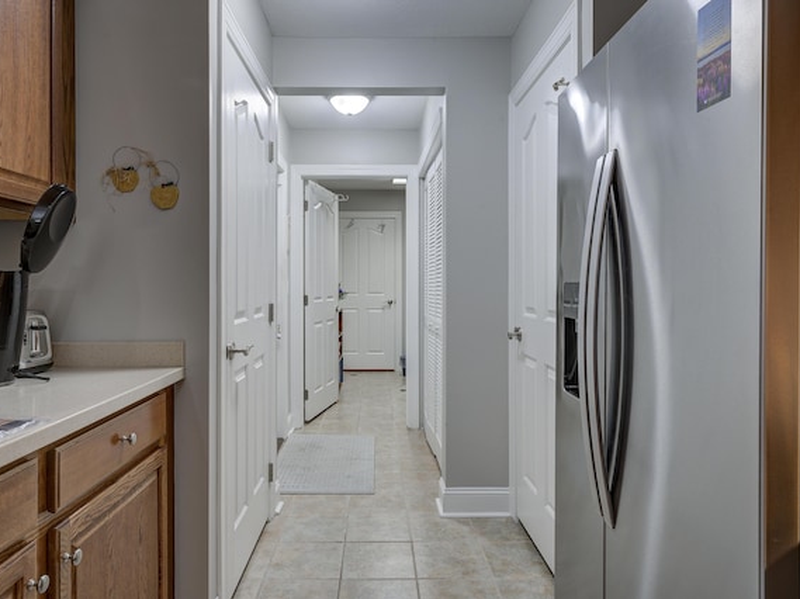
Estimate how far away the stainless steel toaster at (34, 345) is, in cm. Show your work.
Edge pixels: (40, 312), (33, 372)
Actual span ≈ 16.6 cm
Span in the image = √((40 − 33)² + (372 − 312)²) = 60 px
Focal length ≈ 590 px
Distance = focal length × actual span / span in the image = 590 × 16.6 / 60 = 163.2 cm
